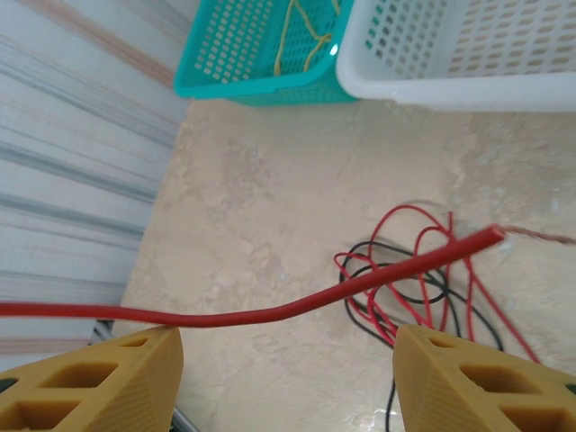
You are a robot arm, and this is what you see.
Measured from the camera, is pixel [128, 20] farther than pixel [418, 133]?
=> Yes.
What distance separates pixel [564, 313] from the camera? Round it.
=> Approximately 24 cm.
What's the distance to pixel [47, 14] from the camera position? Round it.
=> Approximately 53 cm.
